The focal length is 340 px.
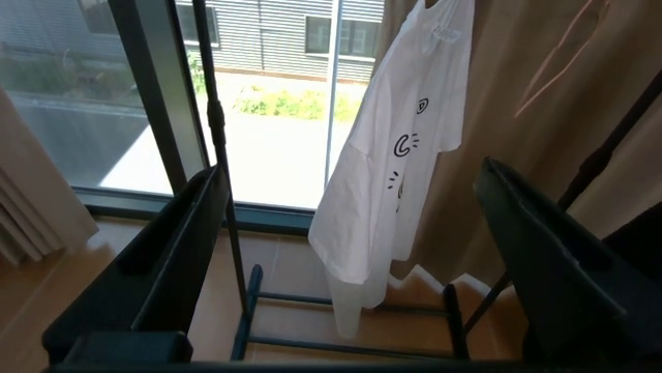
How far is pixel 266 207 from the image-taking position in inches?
61.76
